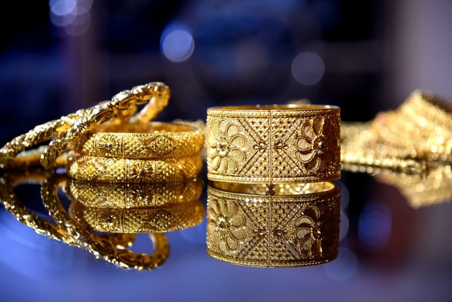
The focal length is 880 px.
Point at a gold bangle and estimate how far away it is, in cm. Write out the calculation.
Position in the image: (133, 168)
Opposite edges: (66, 168), (200, 168)
Apparent size = 200 - 66 = 134 px
Actual size: about 6.6 cm
Distance from the camera = focal length * actual size / apparent size = 880 * 6.6 / 134 = 43.3 cm
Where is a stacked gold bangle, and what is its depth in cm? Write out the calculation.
Position in the image: (137, 153)
Opposite edges: (68, 157), (201, 148)
Apparent size = sqrt((201 - 68)^2 + (157 - 148)^2) = 133 px
Actual size: about 6.5 cm
Distance from the camera = focal length * actual size / apparent size = 880 * 6.5 / 133 = 43.0 cm
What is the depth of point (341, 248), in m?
0.343
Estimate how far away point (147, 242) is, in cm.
35.2
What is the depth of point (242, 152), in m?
0.405
